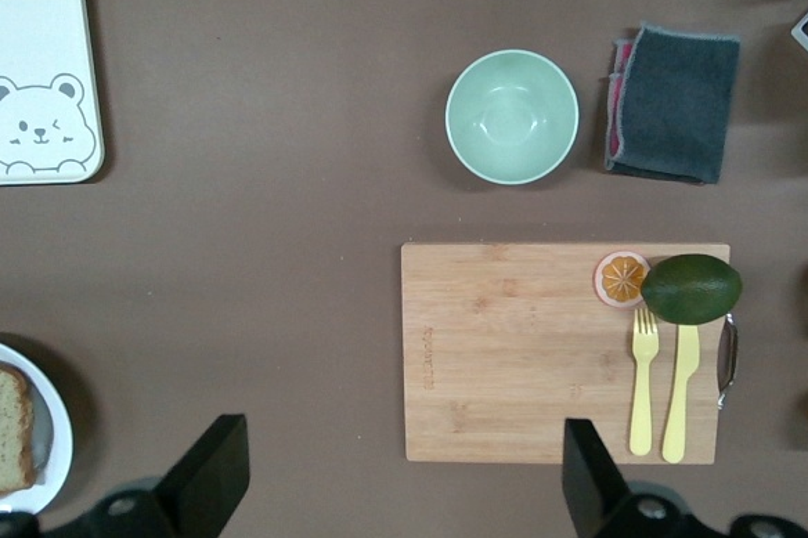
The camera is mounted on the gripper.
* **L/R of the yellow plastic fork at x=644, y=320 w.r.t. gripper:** Right.
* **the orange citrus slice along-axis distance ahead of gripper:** 0.369 m.
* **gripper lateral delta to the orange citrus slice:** Right: 0.187 m.
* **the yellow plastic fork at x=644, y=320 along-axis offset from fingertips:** 0.367 m.
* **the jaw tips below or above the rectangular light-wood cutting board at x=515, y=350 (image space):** Below.
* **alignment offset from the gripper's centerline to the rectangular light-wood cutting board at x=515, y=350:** Right: 0.086 m; down: 0.104 m.
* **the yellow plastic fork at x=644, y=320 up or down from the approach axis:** Down.
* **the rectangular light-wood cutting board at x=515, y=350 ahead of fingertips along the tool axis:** 0.382 m.
